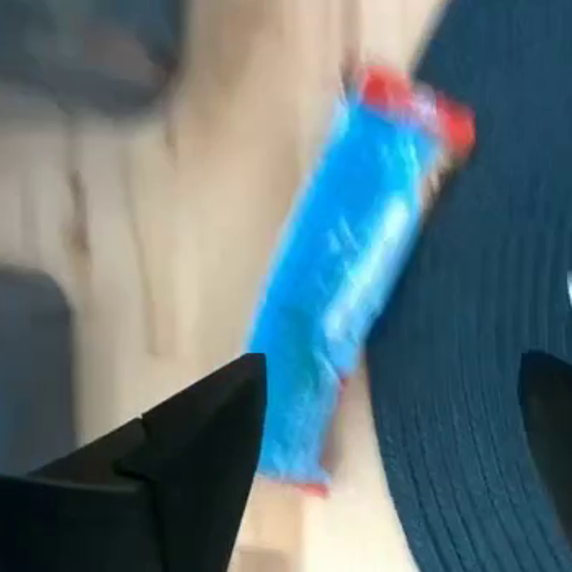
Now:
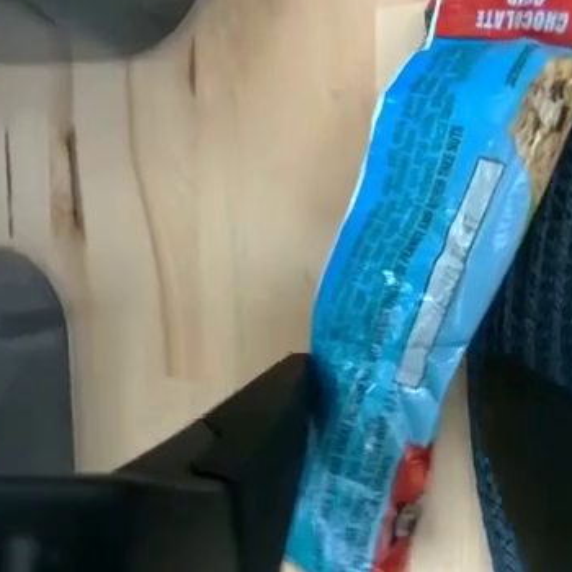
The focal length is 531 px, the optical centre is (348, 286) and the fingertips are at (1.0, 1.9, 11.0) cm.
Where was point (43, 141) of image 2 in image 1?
[56, 188]
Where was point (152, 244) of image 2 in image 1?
[139, 259]
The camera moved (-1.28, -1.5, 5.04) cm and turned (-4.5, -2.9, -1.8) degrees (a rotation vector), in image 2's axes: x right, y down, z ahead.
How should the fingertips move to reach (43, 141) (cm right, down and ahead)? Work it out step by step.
Same point in image 1: (56, 188)
Lens distortion: small
With the camera's turn undone = (56, 188) rotated by (4.5, 2.9, 1.8) degrees = (89, 139)
Disparity in x = 89 − 43 = 46 px
Pixels from centre = 89 − 348 = -259 px
Depth = (focal length × move right − pixels from centre × move ahead) / disparity = (531 × (-1.28) − (-259) × 5.04) / 46 = (-679.68 − (-1305.36)) / 46 = 625.68 / 46 = 13.6 cm
Right of the camera = (x − centre x) × depth / focal length = (43 − 348) × 13.6 / 531 = -7.8 cm
Down from the camera = (y − centre y) × depth / focal length = (141 − 286) × 13.6 / 531 = -3.7 cm
From the fingertips = (right, down, depth) − fingertips = (-7.8, -3.7, 13.6) − (1.0, 1.9, 11.0) = (-8.8, -5.6, 2.6) cm
Between the fingers? no
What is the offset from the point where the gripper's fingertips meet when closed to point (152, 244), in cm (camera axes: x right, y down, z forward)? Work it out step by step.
Same point in image 1: (139, 259)
Lens distortion: small
With the camera's turn undone = (139, 259) rotated by (4.5, 2.9, 1.8) degrees = (170, 212)
Disparity in y = 212 − 244 = -32 px
Pixels from centre = 212 − 286 = -74 px
Depth = (focal length × move down − pixels from centre × move ahead) / disparity = (531 × (-1.5) − (-74) × 5.04) / (-32) = (-796.5 − (-372.96)) / (-32) = -423.54 / (-32) = 13.2 cm
Right of the camera = (x − centre x) × depth / focal length = (152 − 348) × 13.2 / 531 = -4.9 cm
Down from the camera = (y − centre y) × depth / focal length = (244 − 286) × 13.2 / 531 = -1.0 cm
From the fingertips = (right, down, depth) − fingertips = (-4.9, -1.0, 13.2) − (1.0, 1.9, 11.0) = (-5.9, -2.9, 2.2) cm
Between the fingers? no
